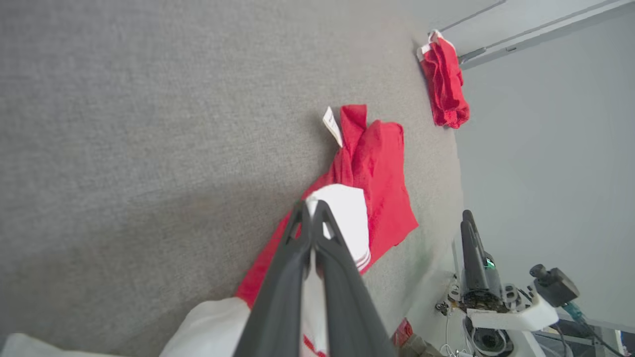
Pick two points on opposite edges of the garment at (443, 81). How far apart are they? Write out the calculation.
Physical size ≈ 18.1 cm
Edge pixels: (431, 32), (456, 128)
Apparent size = √((456 - 431)² + (128 - 32)²) = 99 px
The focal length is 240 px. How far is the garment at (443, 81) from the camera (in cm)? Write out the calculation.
Distance from the camera = focal length · physical size / apparent size = 240 · 18.1 / 99 = 43.9 cm
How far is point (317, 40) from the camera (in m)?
0.243
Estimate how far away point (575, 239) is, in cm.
87.1
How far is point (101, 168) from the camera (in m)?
0.118
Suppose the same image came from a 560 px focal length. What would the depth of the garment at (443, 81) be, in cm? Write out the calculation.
Distance from the camera = focal length · physical size / apparent size = 560 · 18.1 / 99 = 102.4 cm
